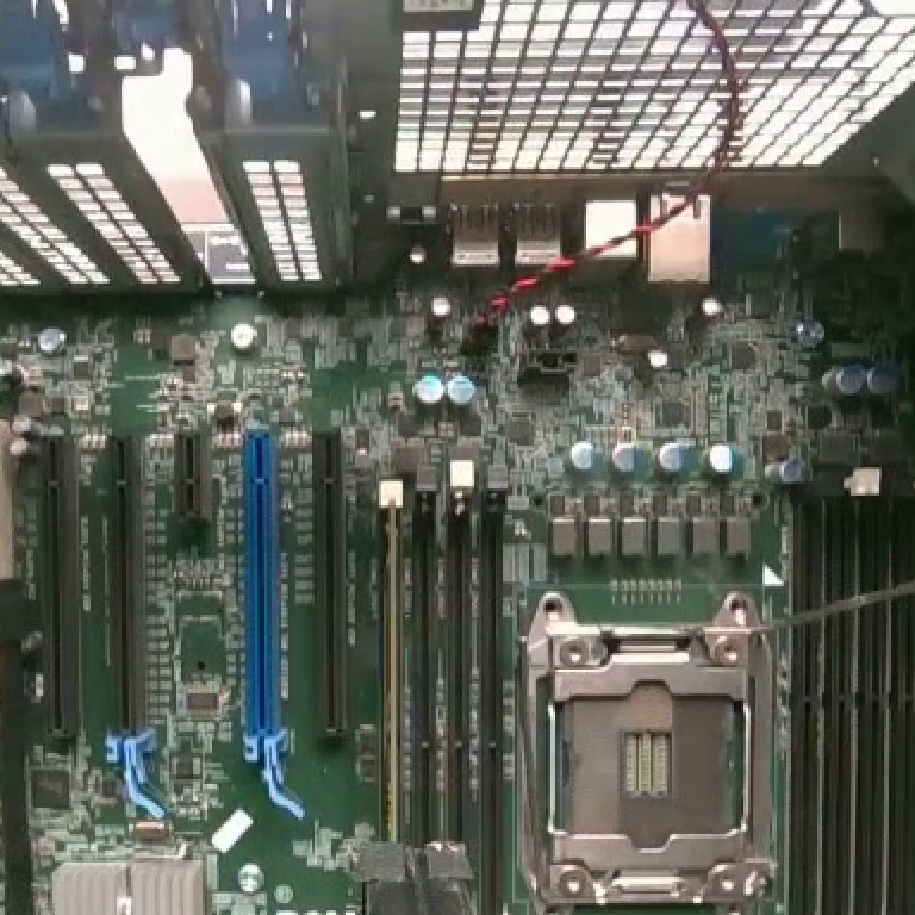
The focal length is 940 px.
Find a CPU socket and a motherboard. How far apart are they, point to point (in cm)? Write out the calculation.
CPU socket: pixel (642, 720), depth ≈ 28.1 cm
Motherboard: pixel (389, 565), depth ≈ 26.4 cm
Offset across the image ≈ 8.9 cm
Depth offset = 28.1 - 26.4 = 1.7 cm
Straight-line distance = √(offset across the image² + depth offset²) = √(8.9² + 1.7²) = 9.1 cm
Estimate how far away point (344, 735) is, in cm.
28.6
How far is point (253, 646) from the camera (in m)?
0.277
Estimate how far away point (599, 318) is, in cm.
28.1
